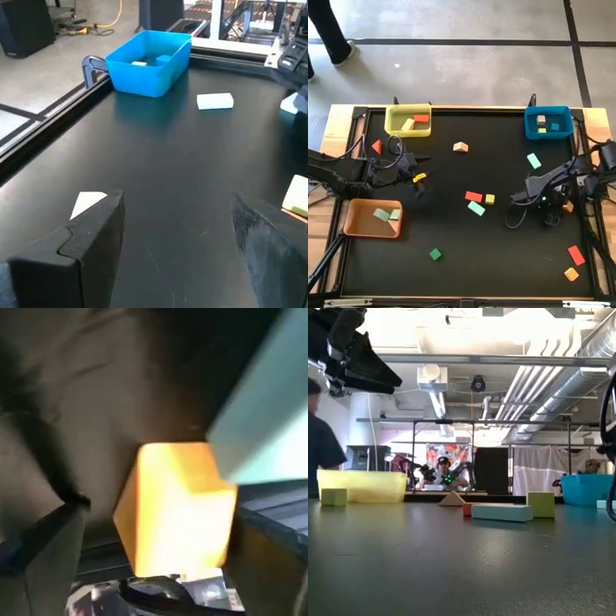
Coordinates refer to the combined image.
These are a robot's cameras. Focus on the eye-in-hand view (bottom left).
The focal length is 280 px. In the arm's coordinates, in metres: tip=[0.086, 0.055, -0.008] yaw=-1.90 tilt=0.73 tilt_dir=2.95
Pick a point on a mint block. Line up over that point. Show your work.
Mint block: at (307, 411)
Going straight down, the gripper lands at: (150, 500)
Error right in the picture: about 0.018 m
Error up in the picture: about 0.068 m
Picture right, in the arm's axes = (cos(yaw), sin(yaw)) = (cos(-1.90), sin(-1.90)) = (-0.323, -0.946)
Picture up, in the arm's axes = (-sin(yaw), cos(yaw)) = (0.946, -0.323)
Move = error right * picture right + error up * picture up = 0.018 * (-0.323, -0.946) + 0.068 * (0.946, -0.323) = (0.059, -0.039) m
New position = tip + move = (0.086, 0.055) + (0.059, -0.039) = (0.145, 0.016) m
Length of the move = sqrt(0.059^2 + (-0.039)^2) = 0.071 m
Lined up already (within 0.02 m)? 0.071 >= 0.02, so no
